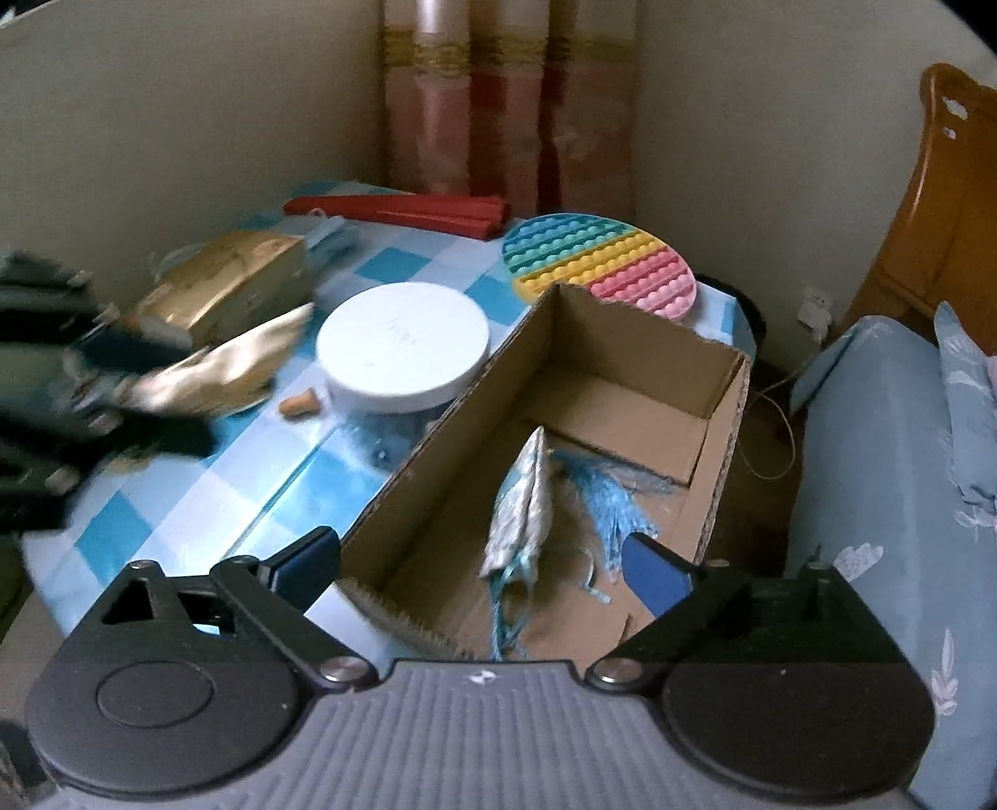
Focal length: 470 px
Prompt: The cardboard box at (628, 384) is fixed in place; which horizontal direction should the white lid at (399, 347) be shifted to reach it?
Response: Right.

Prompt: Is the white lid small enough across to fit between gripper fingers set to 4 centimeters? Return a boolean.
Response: False

